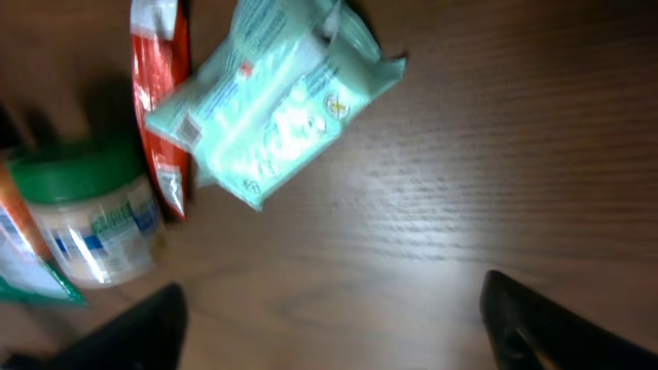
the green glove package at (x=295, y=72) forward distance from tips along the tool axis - 75 mm.
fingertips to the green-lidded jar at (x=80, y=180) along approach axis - 92 mm.
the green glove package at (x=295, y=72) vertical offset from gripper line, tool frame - Up by 55 mm.
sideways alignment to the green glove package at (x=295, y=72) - Left by 13 mm.
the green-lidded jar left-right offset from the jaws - Left by 134 mm.
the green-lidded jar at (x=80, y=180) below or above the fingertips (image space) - Above.
